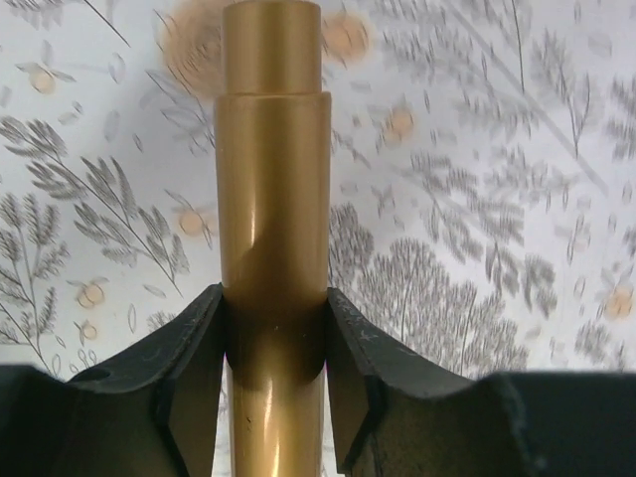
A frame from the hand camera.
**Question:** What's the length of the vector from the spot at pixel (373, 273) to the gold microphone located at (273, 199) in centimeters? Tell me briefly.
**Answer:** Roughly 10.8 centimetres.

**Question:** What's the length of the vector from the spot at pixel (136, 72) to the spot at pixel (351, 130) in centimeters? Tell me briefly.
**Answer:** Roughly 9.8 centimetres.

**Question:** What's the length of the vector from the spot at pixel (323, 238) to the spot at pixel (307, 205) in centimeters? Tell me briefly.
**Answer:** Roughly 1.3 centimetres.

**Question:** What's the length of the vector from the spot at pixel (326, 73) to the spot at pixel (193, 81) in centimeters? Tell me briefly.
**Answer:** Roughly 5.9 centimetres.

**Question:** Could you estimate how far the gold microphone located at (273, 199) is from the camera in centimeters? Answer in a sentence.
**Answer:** The gold microphone located at (273, 199) sits about 11.2 centimetres away.

